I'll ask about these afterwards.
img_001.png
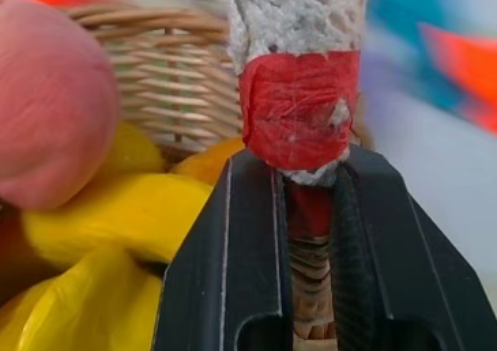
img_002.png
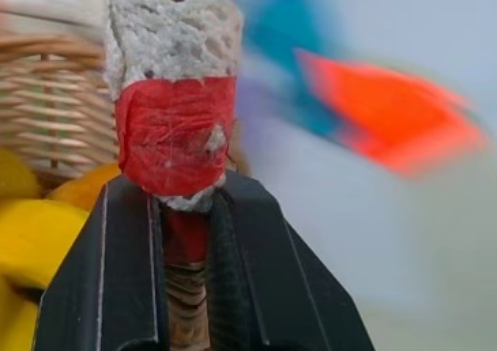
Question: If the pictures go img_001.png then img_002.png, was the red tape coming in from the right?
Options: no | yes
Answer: yes

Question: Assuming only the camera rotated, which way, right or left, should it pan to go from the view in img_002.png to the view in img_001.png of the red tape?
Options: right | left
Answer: left

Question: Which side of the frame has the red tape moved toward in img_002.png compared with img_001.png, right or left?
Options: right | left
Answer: left

